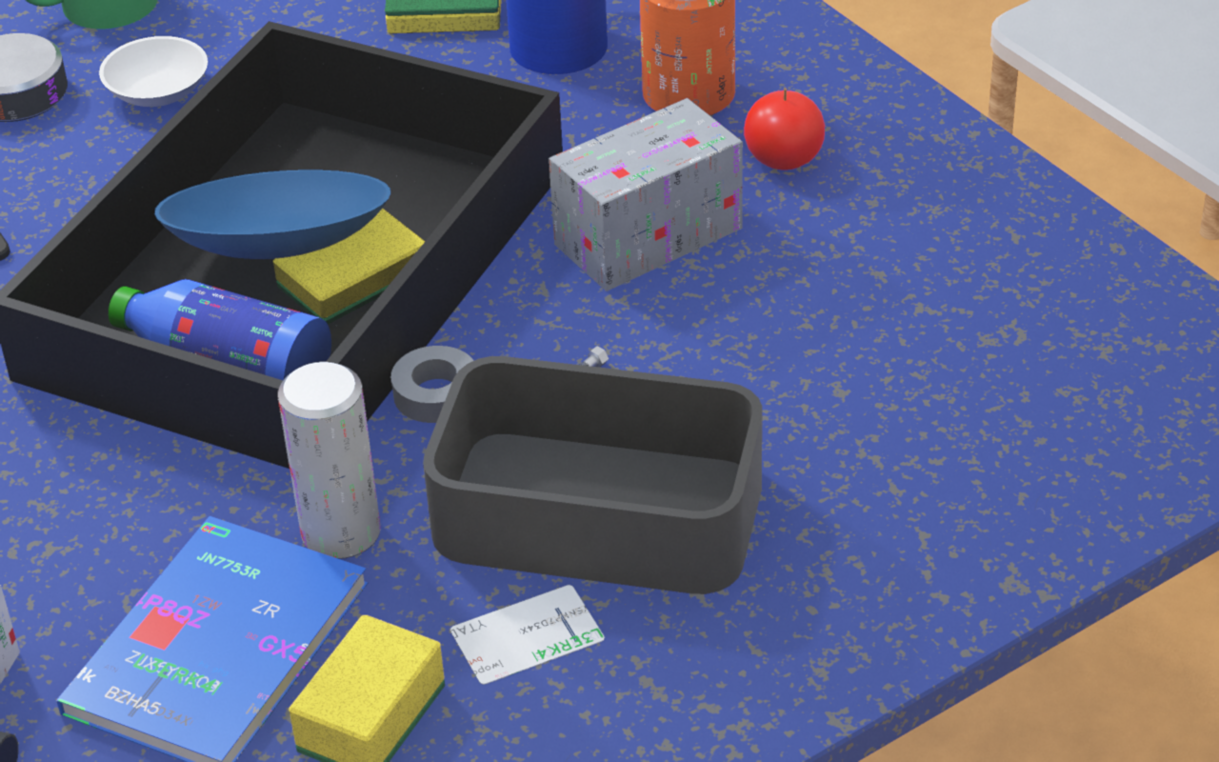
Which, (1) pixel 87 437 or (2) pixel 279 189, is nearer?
(1) pixel 87 437

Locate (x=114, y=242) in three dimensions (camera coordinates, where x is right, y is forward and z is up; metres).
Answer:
(-0.369, 1.860, 0.103)

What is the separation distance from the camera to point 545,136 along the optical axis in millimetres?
1909

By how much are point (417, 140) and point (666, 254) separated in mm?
255

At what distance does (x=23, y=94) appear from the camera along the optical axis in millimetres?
2018

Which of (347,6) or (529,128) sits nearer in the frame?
(529,128)

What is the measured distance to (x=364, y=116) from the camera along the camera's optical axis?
2.008 meters

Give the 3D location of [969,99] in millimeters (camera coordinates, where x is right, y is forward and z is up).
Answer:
(479, 3309, 374)

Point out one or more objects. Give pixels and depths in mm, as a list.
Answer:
- book (213, 644): 1578 mm
- box (647, 193): 1814 mm

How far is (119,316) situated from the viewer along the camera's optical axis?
5.850 feet

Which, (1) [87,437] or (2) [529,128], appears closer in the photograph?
(1) [87,437]

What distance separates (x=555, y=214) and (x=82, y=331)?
1.203 ft

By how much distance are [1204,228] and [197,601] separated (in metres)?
1.799

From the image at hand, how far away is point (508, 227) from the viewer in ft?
6.197

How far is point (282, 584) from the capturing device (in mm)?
1615

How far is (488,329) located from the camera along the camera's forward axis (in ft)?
5.974

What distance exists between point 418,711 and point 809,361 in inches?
16.51

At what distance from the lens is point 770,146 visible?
1918mm
